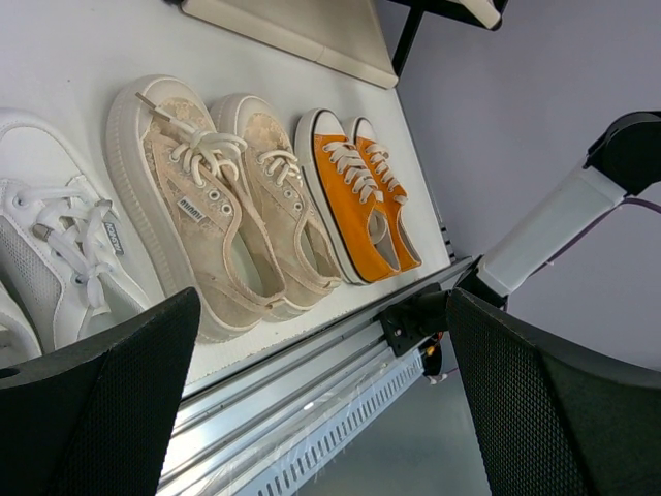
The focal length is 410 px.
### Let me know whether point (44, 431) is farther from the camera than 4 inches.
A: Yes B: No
B

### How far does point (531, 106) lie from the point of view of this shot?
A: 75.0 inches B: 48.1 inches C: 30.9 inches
C

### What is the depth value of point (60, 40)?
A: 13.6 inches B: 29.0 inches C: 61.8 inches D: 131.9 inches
A

